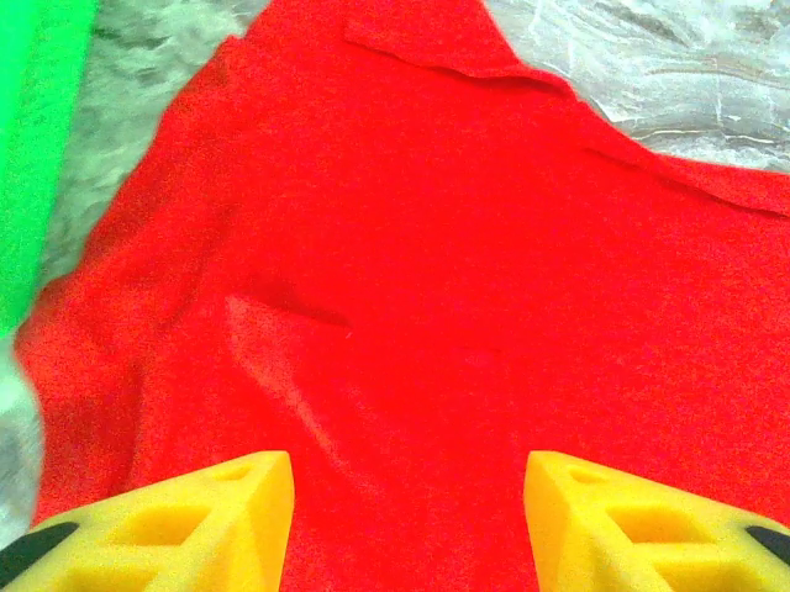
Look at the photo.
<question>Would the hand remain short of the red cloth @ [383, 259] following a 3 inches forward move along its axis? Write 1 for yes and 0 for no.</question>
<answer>1</answer>
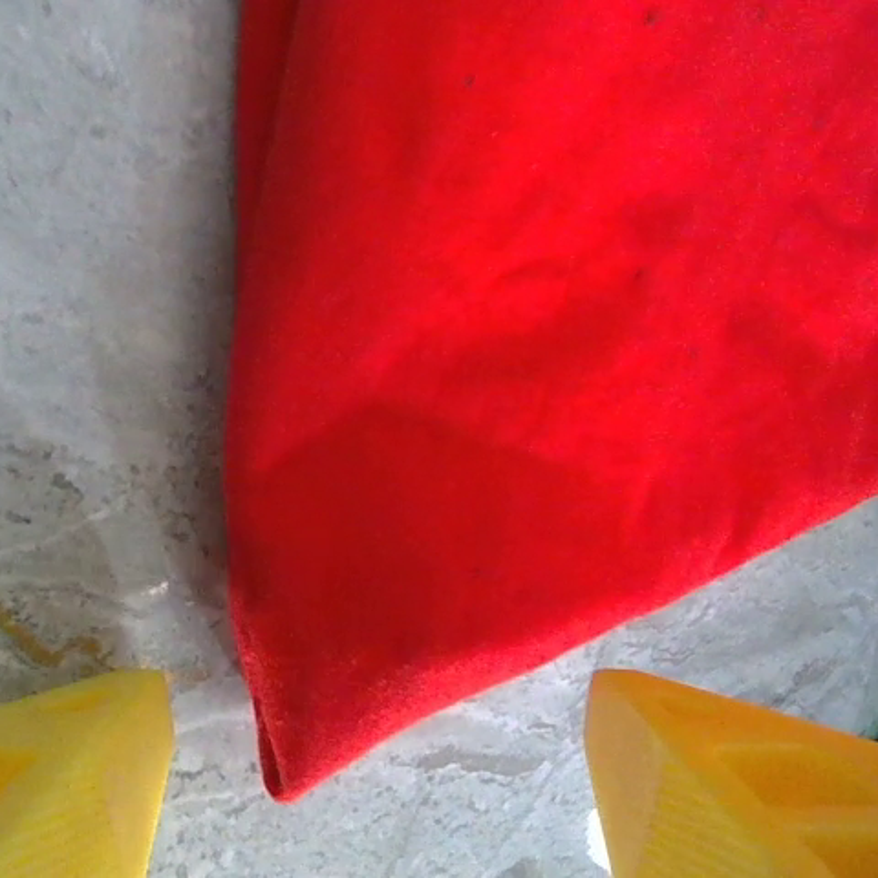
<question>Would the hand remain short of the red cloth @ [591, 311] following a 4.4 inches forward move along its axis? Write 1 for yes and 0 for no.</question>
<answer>0</answer>
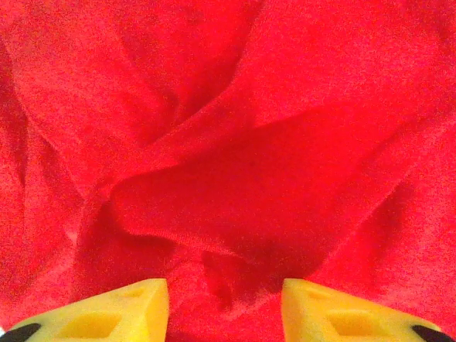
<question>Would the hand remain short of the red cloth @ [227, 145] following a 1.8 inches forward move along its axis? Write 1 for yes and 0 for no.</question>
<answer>0</answer>
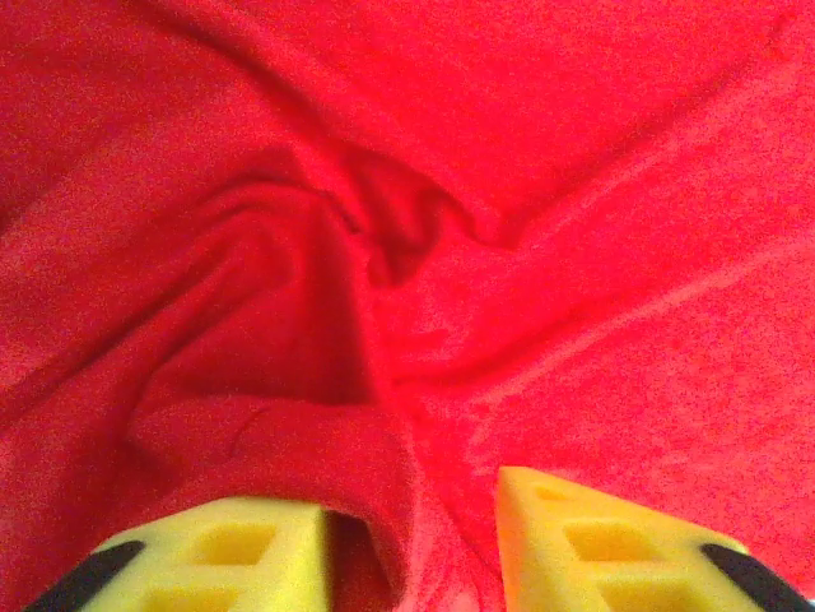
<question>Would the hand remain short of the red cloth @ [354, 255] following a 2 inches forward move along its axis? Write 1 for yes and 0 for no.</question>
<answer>1</answer>
